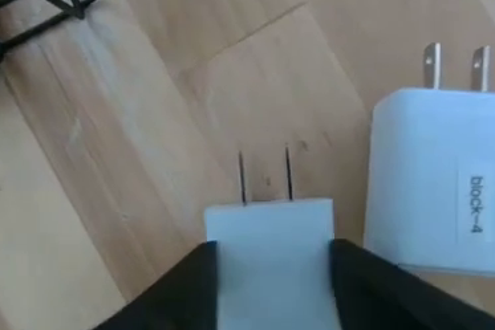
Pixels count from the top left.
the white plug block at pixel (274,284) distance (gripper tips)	8 mm.
